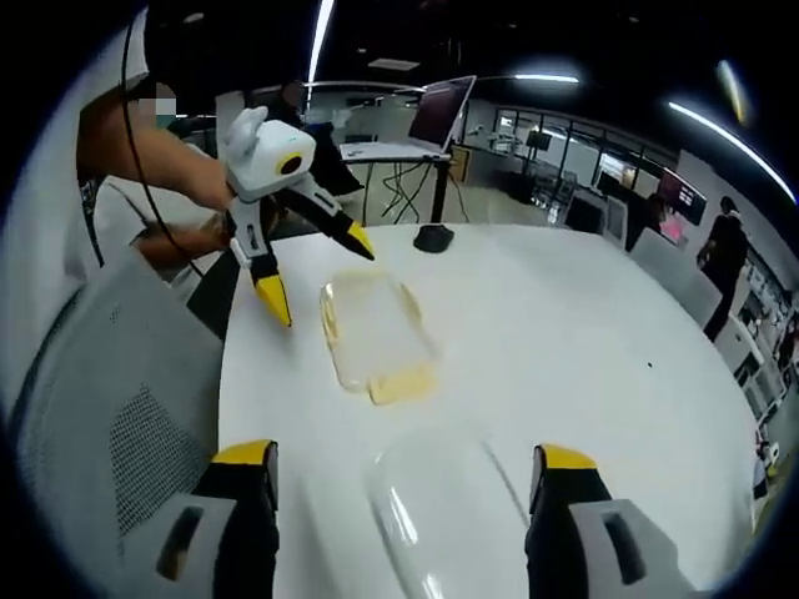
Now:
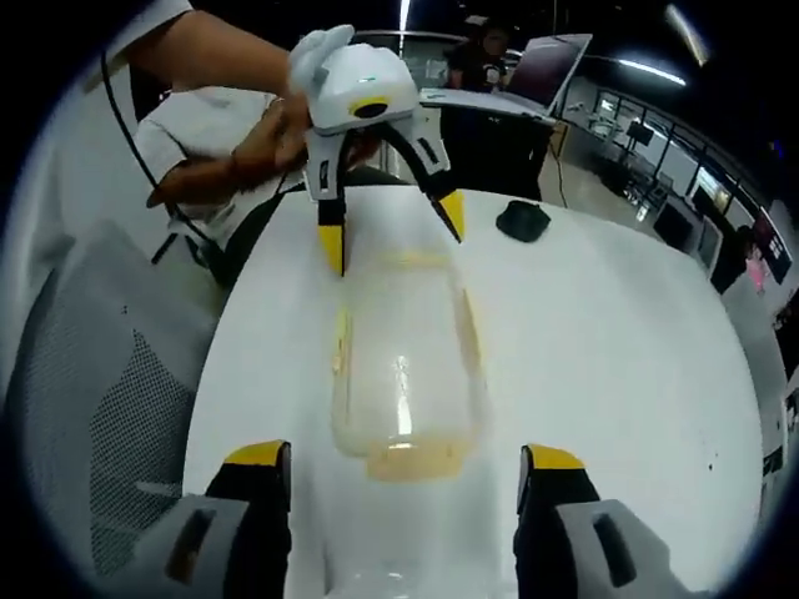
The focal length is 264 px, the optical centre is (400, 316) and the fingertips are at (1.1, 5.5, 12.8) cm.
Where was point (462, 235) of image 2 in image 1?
[374, 255]
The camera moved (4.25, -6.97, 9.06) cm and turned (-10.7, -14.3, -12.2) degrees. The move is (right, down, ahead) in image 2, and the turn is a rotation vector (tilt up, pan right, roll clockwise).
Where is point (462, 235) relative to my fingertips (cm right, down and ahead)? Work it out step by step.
Same point in image 1: (374, 255)
Lens distortion: too large to triangulate
Depth ≈ 22.3 cm
Right of the camera ≈ 5.6 cm
Down from the camera ≈ -7.3 cm
Offset = (right, down, depth) - fingertips = (5.6, -7.3, 22.3) - (1.1, 5.5, 12.8) = (4.5, -12.8, 9.5) cm
Between the fingers? no
